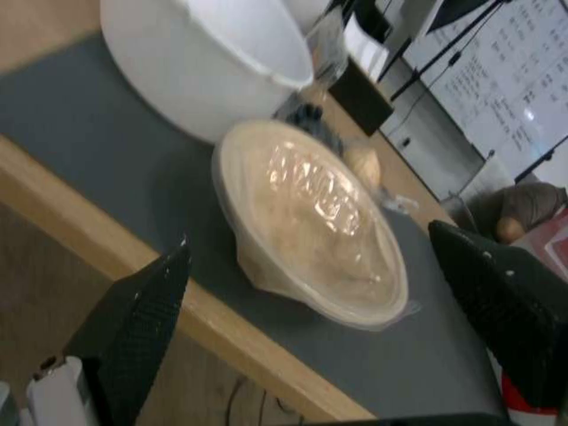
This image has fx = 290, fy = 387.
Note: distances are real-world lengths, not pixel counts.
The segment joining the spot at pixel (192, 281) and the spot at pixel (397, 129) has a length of 290.0cm.
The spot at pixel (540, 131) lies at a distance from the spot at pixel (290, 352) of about 307.8cm.
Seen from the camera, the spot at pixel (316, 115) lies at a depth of 50.9cm.
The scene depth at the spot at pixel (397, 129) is 278.0cm.
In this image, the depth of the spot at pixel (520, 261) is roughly 8.2cm.
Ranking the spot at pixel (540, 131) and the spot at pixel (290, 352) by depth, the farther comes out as the spot at pixel (540, 131).
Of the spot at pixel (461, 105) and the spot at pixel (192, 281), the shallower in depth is the spot at pixel (192, 281).
